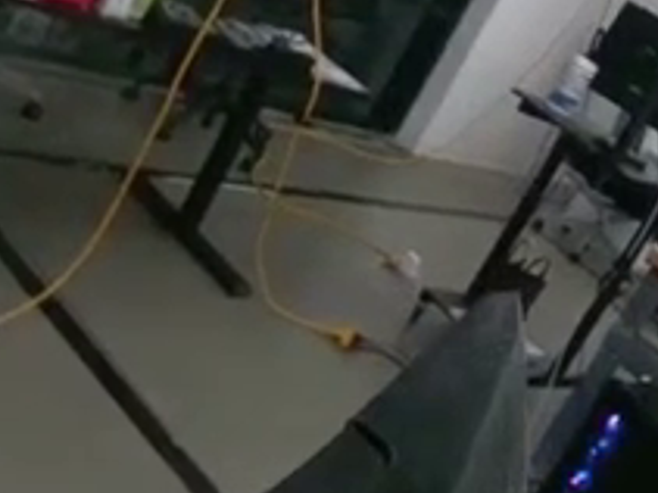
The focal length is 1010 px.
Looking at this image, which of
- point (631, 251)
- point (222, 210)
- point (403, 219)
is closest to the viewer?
point (631, 251)

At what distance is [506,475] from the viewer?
8.6 centimetres

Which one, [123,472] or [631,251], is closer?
[123,472]

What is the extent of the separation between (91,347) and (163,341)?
23.6 cm

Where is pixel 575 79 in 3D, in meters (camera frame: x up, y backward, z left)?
(0.595, -3.495, -0.879)

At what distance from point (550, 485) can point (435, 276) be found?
4.692 feet

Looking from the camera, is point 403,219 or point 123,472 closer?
point 123,472

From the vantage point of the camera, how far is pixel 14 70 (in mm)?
3865

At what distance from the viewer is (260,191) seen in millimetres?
4261

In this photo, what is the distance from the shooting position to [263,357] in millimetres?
3109

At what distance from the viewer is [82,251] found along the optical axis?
3189 millimetres

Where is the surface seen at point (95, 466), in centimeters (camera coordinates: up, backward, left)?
(-47.1, -238.4, 48.8)

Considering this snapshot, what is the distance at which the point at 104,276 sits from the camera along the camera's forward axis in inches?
123.04

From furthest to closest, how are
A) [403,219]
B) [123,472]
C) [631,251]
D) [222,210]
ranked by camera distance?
1. [403,219]
2. [222,210]
3. [631,251]
4. [123,472]

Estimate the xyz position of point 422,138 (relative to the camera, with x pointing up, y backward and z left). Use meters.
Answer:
(0.591, -5.528, -0.523)

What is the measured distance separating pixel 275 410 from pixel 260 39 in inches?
42.41

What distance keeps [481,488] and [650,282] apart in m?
3.36

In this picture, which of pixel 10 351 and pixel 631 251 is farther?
pixel 631 251

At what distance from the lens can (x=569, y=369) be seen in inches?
142.70

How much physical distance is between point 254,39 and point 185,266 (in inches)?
31.57

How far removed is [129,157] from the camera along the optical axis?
393.4 cm

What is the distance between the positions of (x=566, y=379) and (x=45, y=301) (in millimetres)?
1785

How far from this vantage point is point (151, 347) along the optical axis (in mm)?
2899
